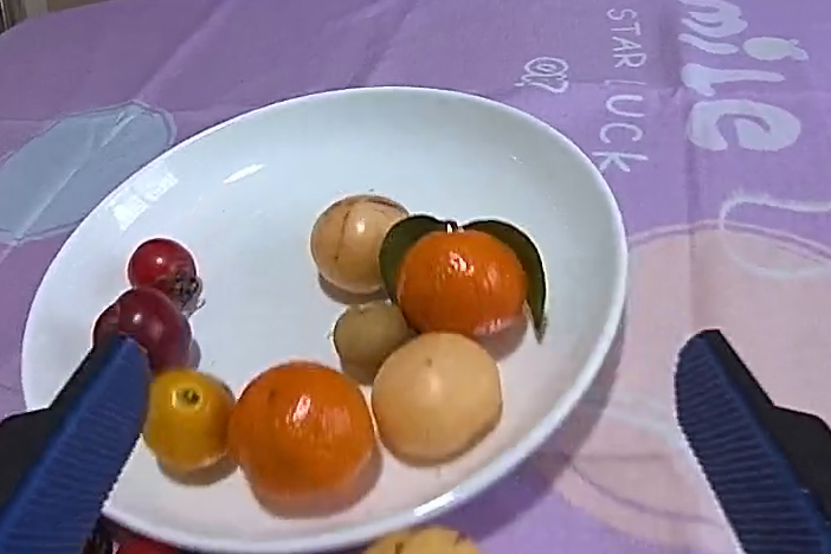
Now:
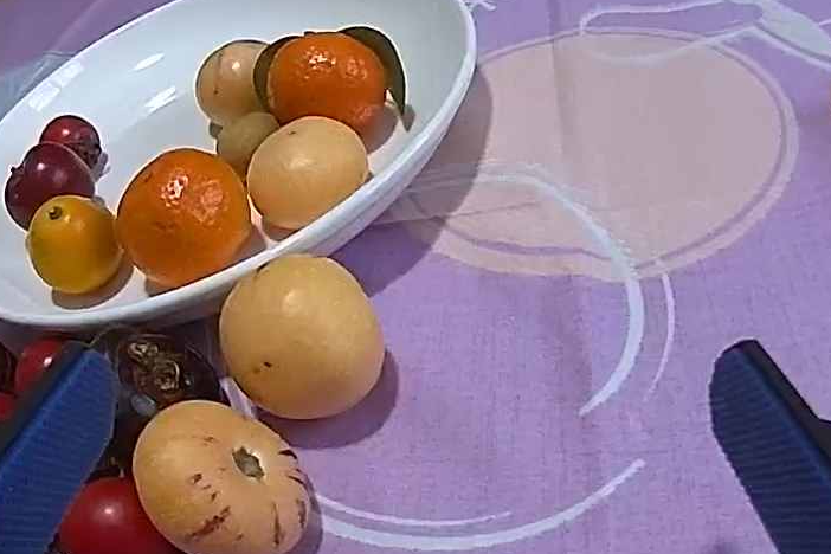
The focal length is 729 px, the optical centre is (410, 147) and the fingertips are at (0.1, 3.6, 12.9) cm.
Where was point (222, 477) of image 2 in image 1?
out of view
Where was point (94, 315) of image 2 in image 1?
[209, 533]
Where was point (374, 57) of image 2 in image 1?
[516, 262]
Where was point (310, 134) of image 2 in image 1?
[444, 361]
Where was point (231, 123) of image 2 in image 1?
[352, 302]
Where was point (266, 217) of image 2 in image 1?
[390, 439]
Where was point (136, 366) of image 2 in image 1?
out of view
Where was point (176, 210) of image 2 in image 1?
[299, 435]
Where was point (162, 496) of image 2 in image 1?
out of view
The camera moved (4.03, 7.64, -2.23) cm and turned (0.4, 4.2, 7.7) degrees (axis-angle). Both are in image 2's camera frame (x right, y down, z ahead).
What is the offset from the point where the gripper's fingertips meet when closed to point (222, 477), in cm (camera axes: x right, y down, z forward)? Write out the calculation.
Match in image 1: out of view, so can't triangulate
Depth by eye ≈ 15.2 cm
Right of the camera ≈ -4.3 cm
Down from the camera ≈ 7.6 cm
From the fingertips = (right, down, depth) - fingertips = (-4.3, 7.6, 15.2) - (0.1, 3.6, 12.9) = (-4.4, 4.0, 2.3) cm
Would the fingertips close on that exact spot? no
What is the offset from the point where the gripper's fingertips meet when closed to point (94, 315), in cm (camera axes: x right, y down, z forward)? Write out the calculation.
Match in image 1: (209, 533)
Lens distortion: too large to triangulate
Depth by eye ≈ 20.7 cm
Right of the camera ≈ -9.8 cm
Down from the camera ≈ 5.2 cm
From the fingertips = (right, down, depth) - fingertips = (-9.8, 5.2, 20.7) - (0.1, 3.6, 12.9) = (-9.9, 1.6, 7.8) cm
Would the fingertips close on that exact spot? no
